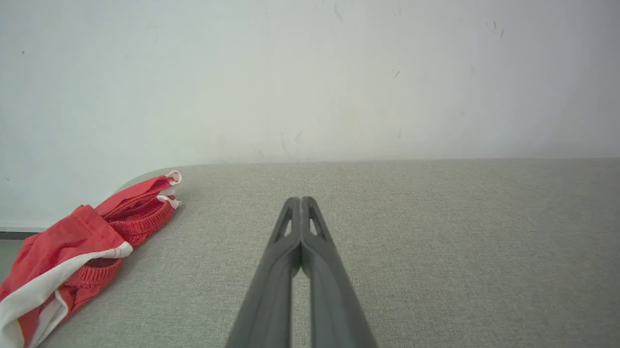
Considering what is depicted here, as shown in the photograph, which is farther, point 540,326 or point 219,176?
point 219,176

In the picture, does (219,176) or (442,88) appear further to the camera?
(442,88)

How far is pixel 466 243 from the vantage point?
0.843 feet

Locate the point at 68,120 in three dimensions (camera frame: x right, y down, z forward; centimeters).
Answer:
(-57.7, -12.9, 56.1)

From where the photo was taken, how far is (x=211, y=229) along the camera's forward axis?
0.30m

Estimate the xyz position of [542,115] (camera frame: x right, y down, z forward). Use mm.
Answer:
(505, -129, 513)

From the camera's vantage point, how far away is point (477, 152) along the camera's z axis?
1.875 ft

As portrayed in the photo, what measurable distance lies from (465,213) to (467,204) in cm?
2.2

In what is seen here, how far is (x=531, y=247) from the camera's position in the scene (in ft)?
0.81

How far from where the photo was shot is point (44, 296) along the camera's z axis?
20.3cm

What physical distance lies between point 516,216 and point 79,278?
486 mm

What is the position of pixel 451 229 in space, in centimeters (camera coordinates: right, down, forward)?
(16.4, 6.5, 27.6)

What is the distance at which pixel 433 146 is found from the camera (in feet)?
1.86

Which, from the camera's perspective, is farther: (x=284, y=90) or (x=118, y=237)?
(x=284, y=90)

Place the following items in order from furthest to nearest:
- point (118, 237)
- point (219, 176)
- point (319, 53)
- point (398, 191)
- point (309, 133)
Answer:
point (309, 133) → point (319, 53) → point (219, 176) → point (398, 191) → point (118, 237)

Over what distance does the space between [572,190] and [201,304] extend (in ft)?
1.65

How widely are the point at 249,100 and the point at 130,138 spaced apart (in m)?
0.32

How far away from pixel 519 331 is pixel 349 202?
208mm

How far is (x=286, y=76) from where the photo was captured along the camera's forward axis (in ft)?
1.62

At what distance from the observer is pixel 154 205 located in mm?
325

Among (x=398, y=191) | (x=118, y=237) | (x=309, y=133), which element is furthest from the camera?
(x=309, y=133)

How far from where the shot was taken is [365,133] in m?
0.56

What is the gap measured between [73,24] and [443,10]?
0.69m
